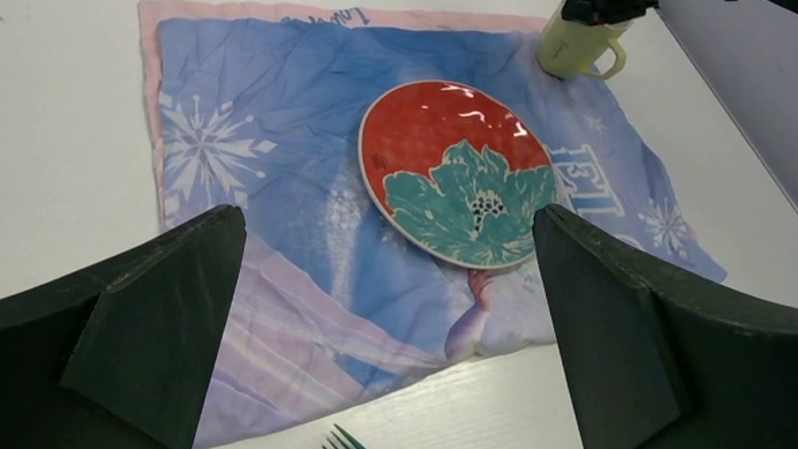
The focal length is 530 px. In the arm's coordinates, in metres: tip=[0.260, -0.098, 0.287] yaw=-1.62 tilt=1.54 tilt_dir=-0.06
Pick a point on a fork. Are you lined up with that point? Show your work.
Fork: pixel (349, 448)
Spot straight below the gripper: (264, 406)
Offset right in the image: about 0.063 m
Offset up in the image: about -0.022 m
Image right, in the arm's axes = (cos(yaw), sin(yaw)) = (cos(-1.62), sin(-1.62)) = (-0.049, -0.999)
Image up, in the arm's axes = (-sin(yaw), cos(yaw)) = (0.999, -0.049)
Move = offset right * image right + offset up * image up = 0.063 * (-0.049, -0.999) + (-0.022) * (0.999, -0.049) = (-0.025, -0.062) m
New position = tip + move = (0.260, -0.098) + (-0.025, -0.062) = (0.235, -0.160) m
Length of the move = sqrt((-0.025)^2 + (-0.062)^2) = 0.067 m
Lined up (within 0.02 m)? 0.067 >= 0.02, so no
